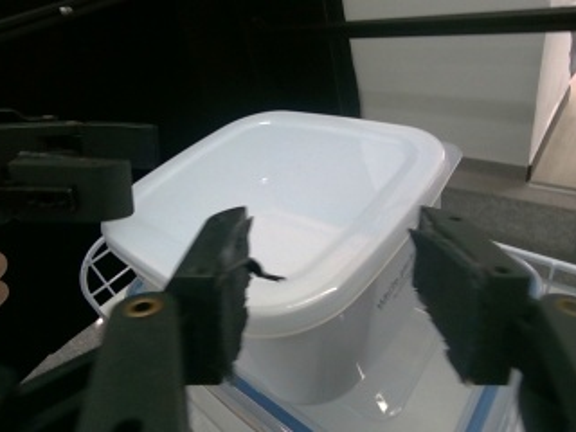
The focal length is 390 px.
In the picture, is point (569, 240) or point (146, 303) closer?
point (146, 303)

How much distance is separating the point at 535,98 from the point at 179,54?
1.22 m

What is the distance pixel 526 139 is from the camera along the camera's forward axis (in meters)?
1.46

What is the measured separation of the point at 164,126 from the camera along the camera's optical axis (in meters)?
1.26

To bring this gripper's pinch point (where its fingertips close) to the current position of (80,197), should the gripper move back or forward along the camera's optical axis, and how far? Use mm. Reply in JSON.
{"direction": "forward", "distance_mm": 33}

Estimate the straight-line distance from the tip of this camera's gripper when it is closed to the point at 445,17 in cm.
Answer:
93.8

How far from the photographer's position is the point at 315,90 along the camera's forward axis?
4.794 feet

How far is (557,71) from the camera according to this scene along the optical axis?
151.2 cm

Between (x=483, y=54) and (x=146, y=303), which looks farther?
(x=483, y=54)

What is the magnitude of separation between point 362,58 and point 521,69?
0.61 meters

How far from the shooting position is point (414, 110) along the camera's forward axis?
166.7 cm

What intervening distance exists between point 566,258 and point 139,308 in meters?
1.47

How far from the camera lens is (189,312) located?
75 millimetres

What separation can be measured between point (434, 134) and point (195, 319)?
1774 mm

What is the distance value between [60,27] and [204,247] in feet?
3.73

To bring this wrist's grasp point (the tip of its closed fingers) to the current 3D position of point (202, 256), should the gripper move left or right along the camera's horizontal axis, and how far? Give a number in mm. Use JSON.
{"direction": "left", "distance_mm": 30}

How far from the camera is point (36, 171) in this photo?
0.14 metres

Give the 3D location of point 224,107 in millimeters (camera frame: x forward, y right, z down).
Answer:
(1392, -226, -386)

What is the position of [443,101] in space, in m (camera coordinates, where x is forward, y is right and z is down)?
(1.562, 0.631, -0.463)

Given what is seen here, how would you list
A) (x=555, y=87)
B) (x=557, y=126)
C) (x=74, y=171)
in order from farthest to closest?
(x=557, y=126) → (x=555, y=87) → (x=74, y=171)

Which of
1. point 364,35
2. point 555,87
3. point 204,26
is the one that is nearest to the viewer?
point 364,35

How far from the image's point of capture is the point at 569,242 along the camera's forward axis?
125.7 centimetres

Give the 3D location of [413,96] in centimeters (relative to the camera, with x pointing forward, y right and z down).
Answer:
(162.6, 52.6, -50.3)

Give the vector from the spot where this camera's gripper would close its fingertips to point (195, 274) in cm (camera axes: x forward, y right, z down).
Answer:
(-3.7, -3.0, 0.3)

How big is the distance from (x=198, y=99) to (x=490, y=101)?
1.07m

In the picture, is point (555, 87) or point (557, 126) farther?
point (557, 126)

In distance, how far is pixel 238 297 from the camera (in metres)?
0.09
